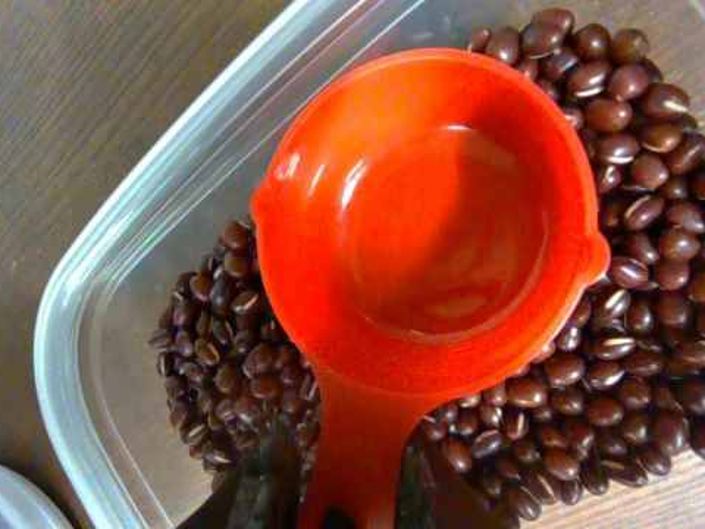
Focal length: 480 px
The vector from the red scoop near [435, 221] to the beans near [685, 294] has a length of 1.9 inches.
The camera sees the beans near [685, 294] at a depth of 3.4 inches.
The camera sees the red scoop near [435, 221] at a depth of 3.9 inches.
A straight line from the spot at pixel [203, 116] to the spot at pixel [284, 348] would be 2.1 inches long.
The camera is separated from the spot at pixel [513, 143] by 3.6 inches.
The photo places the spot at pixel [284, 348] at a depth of 4.4 inches.
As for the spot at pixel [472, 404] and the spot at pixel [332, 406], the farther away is the spot at pixel [472, 404].
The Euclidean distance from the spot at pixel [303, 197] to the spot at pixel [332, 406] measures 1.6 inches.
